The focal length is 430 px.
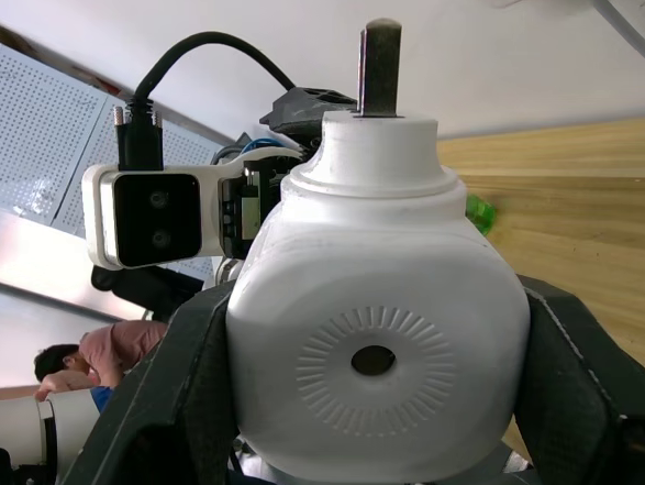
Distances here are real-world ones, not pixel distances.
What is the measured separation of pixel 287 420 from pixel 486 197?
1.547ft

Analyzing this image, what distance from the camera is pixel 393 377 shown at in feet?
0.267

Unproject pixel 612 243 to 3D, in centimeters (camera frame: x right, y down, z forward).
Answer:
(23.6, 0.1, 34.0)

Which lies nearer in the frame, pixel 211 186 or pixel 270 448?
pixel 270 448

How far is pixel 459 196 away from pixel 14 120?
1.346 m

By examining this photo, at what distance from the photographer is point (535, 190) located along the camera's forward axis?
1.432 feet

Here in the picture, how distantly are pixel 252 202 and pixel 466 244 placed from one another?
13.8cm

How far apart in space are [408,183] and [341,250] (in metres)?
0.017

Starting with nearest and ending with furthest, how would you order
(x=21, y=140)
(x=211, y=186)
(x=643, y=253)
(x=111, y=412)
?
(x=111, y=412), (x=211, y=186), (x=643, y=253), (x=21, y=140)

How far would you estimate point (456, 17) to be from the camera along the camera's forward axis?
1.170 feet

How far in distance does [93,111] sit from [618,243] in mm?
1237

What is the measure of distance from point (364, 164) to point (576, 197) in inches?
15.27

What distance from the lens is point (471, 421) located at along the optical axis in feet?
0.271

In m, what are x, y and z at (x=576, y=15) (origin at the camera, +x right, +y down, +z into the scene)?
(0.177, -0.158, 0.291)

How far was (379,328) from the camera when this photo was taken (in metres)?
0.076

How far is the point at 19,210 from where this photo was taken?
115.5 cm

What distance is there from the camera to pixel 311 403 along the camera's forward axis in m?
0.083

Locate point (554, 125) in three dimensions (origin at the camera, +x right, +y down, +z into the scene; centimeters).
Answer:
(25.3, -12.7, 46.0)

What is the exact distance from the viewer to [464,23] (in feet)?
1.182

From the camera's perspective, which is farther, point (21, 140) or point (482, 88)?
point (21, 140)

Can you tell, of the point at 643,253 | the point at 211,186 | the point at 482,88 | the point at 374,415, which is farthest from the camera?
the point at 482,88

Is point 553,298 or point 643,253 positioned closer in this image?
point 553,298

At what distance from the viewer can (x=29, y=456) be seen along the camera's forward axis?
0.918 ft
